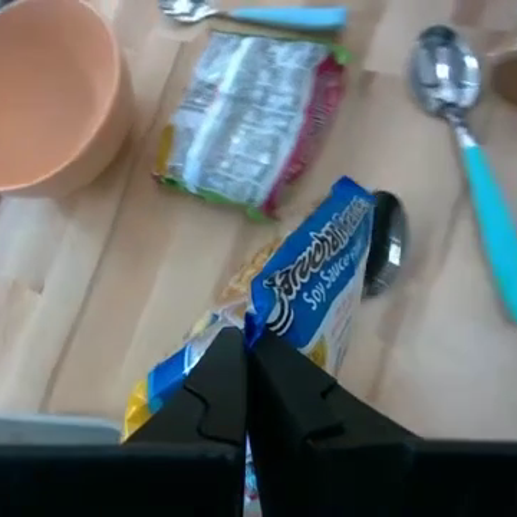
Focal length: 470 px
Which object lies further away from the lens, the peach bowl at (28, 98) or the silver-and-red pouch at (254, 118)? peach bowl
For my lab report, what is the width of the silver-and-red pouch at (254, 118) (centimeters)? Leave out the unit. 9.8
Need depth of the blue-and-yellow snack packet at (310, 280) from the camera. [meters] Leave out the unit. 0.123
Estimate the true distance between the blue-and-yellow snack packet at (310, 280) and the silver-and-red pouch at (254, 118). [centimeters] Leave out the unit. 20.4
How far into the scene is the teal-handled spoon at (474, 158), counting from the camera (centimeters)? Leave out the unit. 28.3
